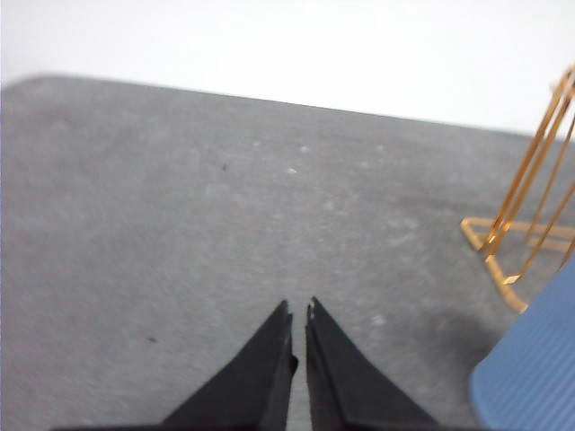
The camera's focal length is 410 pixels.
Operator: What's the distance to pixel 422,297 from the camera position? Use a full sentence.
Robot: In camera coordinates, pixel 422,297 has a depth of 316 millimeters.
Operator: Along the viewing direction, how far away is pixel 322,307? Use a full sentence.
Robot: The distance between the camera and pixel 322,307 comes out to 117 millimeters.
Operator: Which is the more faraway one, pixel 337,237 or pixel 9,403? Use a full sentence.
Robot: Comparing pixel 9,403 and pixel 337,237, the more distant object is pixel 337,237.
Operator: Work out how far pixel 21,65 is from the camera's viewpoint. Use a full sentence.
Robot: The range from the camera to pixel 21,65 is 690 millimeters.
